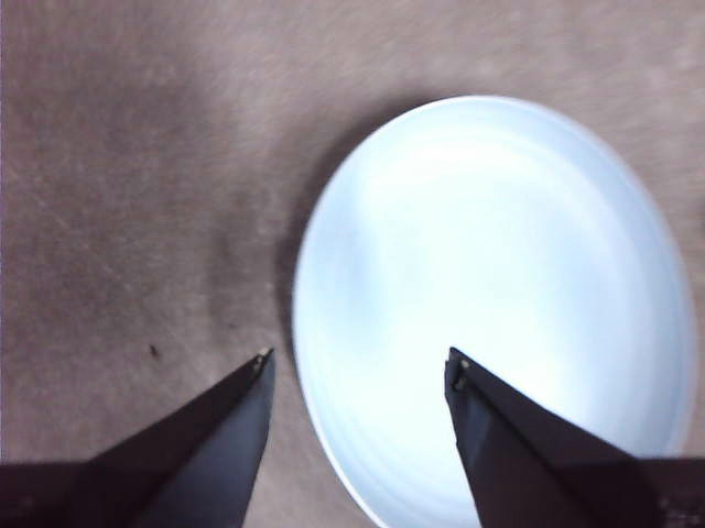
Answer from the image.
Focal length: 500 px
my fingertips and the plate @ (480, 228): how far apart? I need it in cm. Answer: approx. 13.0 centimeters
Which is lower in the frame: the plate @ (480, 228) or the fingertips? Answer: the fingertips
